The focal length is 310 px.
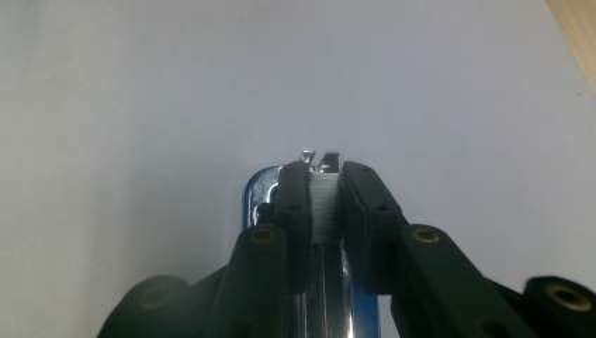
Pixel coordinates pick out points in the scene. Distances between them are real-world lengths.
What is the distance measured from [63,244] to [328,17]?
19.0 cm

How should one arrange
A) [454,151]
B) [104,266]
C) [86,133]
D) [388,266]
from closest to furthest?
[388,266]
[104,266]
[86,133]
[454,151]

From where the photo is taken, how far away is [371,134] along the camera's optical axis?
16.9 cm

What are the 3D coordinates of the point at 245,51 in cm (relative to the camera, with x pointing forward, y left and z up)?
(18.0, 3.1, 6.9)

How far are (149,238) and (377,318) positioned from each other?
0.331ft

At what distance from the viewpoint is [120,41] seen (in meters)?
0.173

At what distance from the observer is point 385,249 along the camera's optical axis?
0.074 metres

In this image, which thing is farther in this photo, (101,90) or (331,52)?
(331,52)

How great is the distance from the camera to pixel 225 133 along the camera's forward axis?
159mm

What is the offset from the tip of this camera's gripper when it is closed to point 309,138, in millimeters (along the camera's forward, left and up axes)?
(51, 2, 22)

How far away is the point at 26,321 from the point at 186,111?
0.110m

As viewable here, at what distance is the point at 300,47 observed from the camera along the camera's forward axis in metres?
0.186

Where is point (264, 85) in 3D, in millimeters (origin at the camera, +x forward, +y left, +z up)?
(173, 18, 47)

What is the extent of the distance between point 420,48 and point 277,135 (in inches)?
4.51

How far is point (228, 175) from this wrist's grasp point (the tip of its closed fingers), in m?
0.057

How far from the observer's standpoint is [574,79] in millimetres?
201

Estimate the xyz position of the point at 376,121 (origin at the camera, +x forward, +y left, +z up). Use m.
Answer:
(0.172, -0.044, 0.026)

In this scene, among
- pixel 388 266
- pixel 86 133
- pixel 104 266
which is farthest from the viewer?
pixel 86 133

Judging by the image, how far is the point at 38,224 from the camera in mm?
132

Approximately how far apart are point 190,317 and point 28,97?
16.7 cm

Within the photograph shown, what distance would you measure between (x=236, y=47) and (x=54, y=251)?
0.448ft

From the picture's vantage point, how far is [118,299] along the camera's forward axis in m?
0.125

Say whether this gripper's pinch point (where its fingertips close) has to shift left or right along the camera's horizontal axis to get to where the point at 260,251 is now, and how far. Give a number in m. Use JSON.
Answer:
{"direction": "left", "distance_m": 0.017}

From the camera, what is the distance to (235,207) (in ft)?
0.475

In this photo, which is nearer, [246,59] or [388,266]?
[388,266]

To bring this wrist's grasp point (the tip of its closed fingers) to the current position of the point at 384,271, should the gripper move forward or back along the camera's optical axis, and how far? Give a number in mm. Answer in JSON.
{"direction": "back", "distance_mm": 38}

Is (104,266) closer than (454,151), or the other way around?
(104,266)
